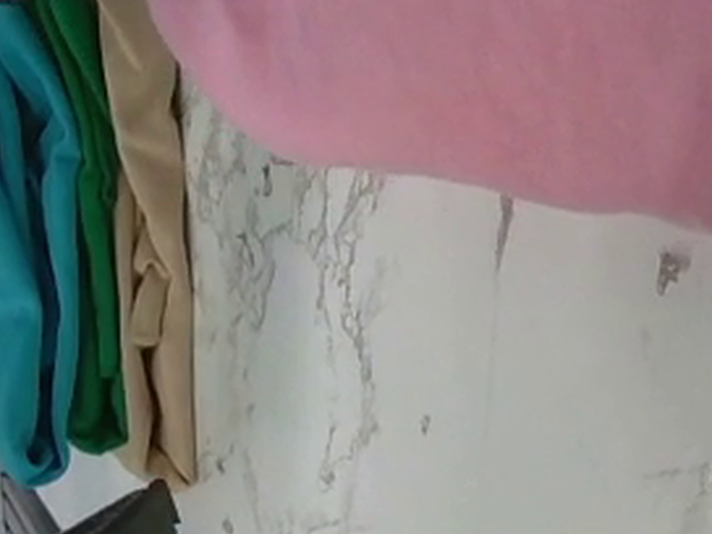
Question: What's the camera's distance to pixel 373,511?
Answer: 12.2in

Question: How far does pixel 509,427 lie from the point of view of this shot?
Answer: 9.6in

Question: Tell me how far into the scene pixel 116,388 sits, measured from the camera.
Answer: 17.4in

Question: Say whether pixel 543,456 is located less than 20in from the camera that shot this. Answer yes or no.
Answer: yes

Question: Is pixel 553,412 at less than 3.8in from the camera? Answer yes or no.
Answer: no

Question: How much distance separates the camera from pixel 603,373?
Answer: 8.4in

